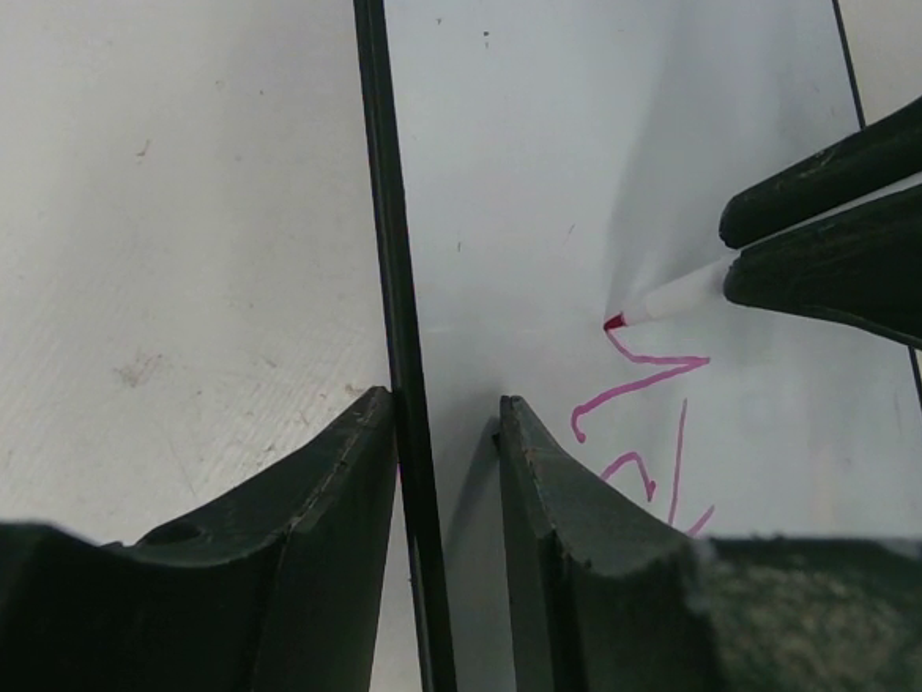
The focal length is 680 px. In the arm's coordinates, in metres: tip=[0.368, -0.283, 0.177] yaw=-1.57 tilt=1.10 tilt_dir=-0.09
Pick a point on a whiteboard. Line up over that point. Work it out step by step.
Whiteboard: pixel (623, 78)
Spot straight below the gripper: (445, 407)
Gap right in the picture: about 0.050 m
Gap up in the picture: about 0.095 m
Picture right, in the arm's axes = (cos(yaw), sin(yaw)) = (cos(-1.57), sin(-1.57)) = (0.001, -1.000)
Picture up, in the arm's axes = (-sin(yaw), cos(yaw)) = (1.000, 0.001)
Move = gap right * picture right + gap up * picture up = 0.050 * (0.001, -1.000) + 0.095 * (1.000, 0.001) = (0.095, -0.050) m
New position = tip + move = (0.368, -0.283) + (0.095, -0.050) = (0.463, -0.333) m
Distance to move = sqrt(0.095^2 + (-0.050)^2) = 0.107 m
Lined up before moving (within 0.02 m)? 0.107 >= 0.02, so no
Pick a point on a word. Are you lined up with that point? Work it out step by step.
Word: pixel (683, 364)
Spot straight below the gripper: (445, 407)
Gap right in the picture: about 0.070 m
Gap up in the picture: about 0.016 m
Picture right, in the arm's axes = (cos(yaw), sin(yaw)) = (cos(-1.57), sin(-1.57)) = (0.001, -1.000)
Picture up, in the arm's axes = (-sin(yaw), cos(yaw)) = (1.000, 0.001)
Move = gap right * picture right + gap up * picture up = 0.070 * (0.001, -1.000) + 0.016 * (1.000, 0.001) = (0.016, -0.070) m
New position = tip + move = (0.368, -0.283) + (0.016, -0.070) = (0.384, -0.353) m
Distance to move = sqrt(0.016^2 + (-0.070)^2) = 0.072 m
Lined up (within 0.02 m)? 0.072 >= 0.02, so no
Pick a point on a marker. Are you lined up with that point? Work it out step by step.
Marker: pixel (692, 289)
Spot straight below the gripper: (445, 407)
Gap right in the picture: about 0.067 m
Gap up in the picture: about 0.034 m
Picture right, in the arm's axes = (cos(yaw), sin(yaw)) = (cos(-1.57), sin(-1.57)) = (0.001, -1.000)
Picture up, in the arm's axes = (-sin(yaw), cos(yaw)) = (1.000, 0.001)
Move = gap right * picture right + gap up * picture up = 0.067 * (0.001, -1.000) + 0.034 * (1.000, 0.001) = (0.034, -0.067) m
New position = tip + move = (0.368, -0.283) + (0.034, -0.067) = (0.402, -0.350) m
Distance to move = sqrt(0.034^2 + (-0.067)^2) = 0.075 m
Lined up (within 0.02 m)? 0.075 >= 0.02, so no
